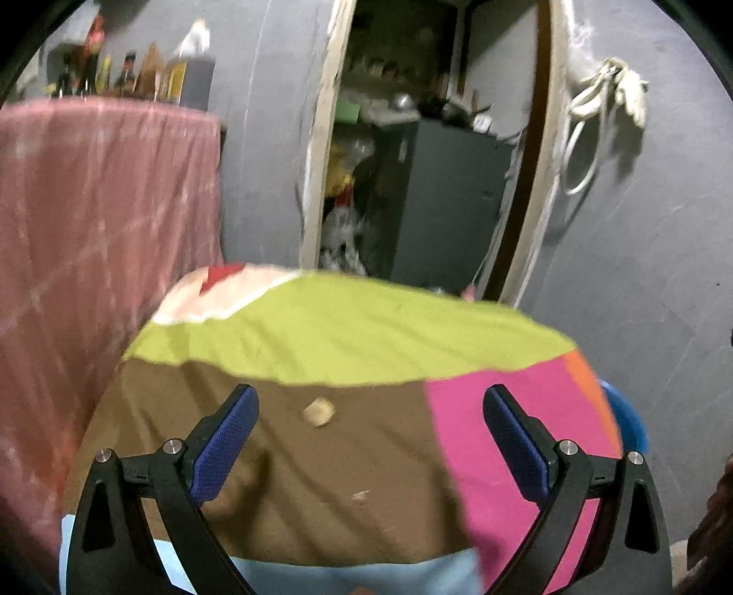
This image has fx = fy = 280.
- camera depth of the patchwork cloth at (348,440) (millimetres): 169
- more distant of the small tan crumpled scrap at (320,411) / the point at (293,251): point at (293,251)
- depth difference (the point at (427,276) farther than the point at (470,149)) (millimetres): 264
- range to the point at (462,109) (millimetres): 1020
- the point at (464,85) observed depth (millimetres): 1282
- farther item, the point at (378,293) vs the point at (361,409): point at (378,293)
